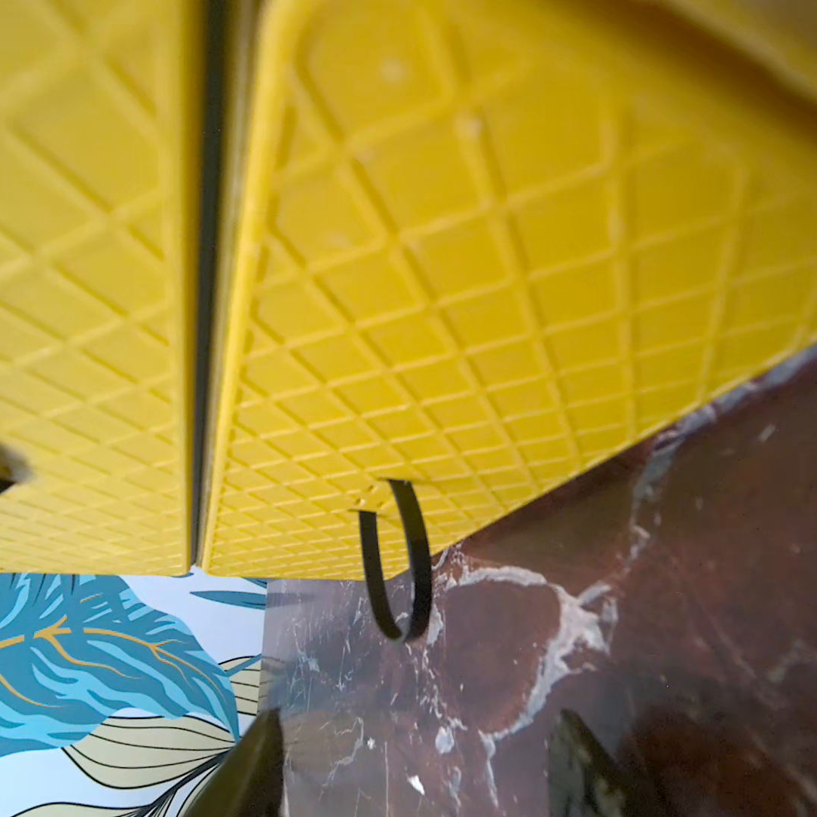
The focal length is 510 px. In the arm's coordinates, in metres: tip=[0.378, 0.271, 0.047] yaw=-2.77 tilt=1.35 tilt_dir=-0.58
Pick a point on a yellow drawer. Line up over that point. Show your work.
Yellow drawer: pixel (572, 205)
Spot straight below the gripper: (569, 734)
Error right in the picture: about 0.075 m
Error up in the picture: about 0.042 m
Picture right, in the arm's axes = (cos(yaw), sin(yaw)) = (cos(-2.77), sin(-2.77)) = (-0.932, -0.363)
Picture up, in the arm's axes = (-sin(yaw), cos(yaw)) = (0.363, -0.932)
Move = error right * picture right + error up * picture up = 0.075 * (-0.932, -0.363) + 0.042 * (0.363, -0.932) = (-0.055, -0.066) m
Target = tip + move = (0.378, 0.271) + (-0.055, -0.066) = (0.323, 0.205) m
Distance to move = sqrt((-0.055)^2 + (-0.066)^2) = 0.086 m
Lined up before the move (within 0.02 m)? 0.086 >= 0.02, so no
